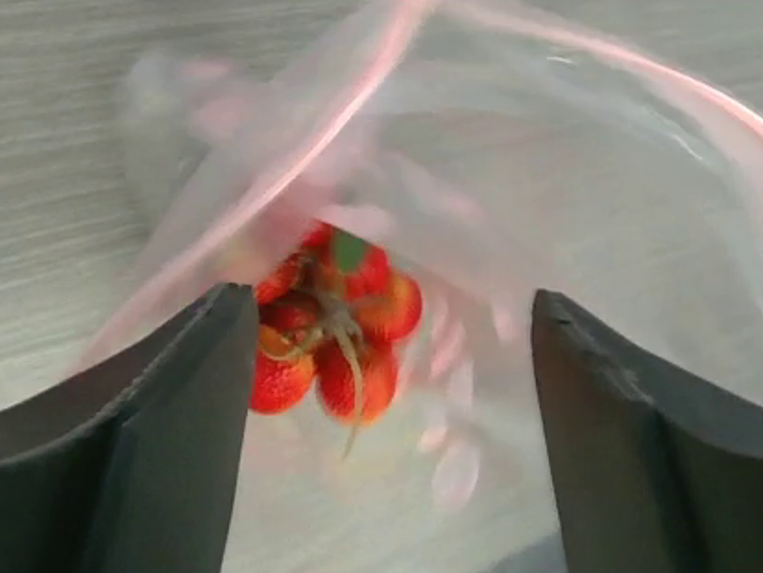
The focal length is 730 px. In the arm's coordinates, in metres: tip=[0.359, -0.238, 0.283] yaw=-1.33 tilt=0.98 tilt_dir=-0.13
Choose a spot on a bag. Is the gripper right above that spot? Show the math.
Bag: at (473, 135)
Going straight down, the gripper lands at: (158, 254)
Offset right in the picture: about 0.194 m
Offset up in the picture: about 0.072 m
Picture right, in the arm's axes = (cos(yaw), sin(yaw)) = (cos(-1.33), sin(-1.33)) = (0.238, -0.971)
Picture up, in the arm's axes = (-sin(yaw), cos(yaw)) = (0.971, 0.238)
Move = offset right * picture right + offset up * picture up = 0.194 * (0.238, -0.971) + 0.072 * (0.971, 0.238) = (0.116, -0.171) m
New position = tip + move = (0.359, -0.238) + (0.116, -0.171) = (0.475, -0.409) m
Length of the move = sqrt(0.116^2 + (-0.171)^2) = 0.207 m
Lined up (within 0.02 m)? 0.207 >= 0.02, so no
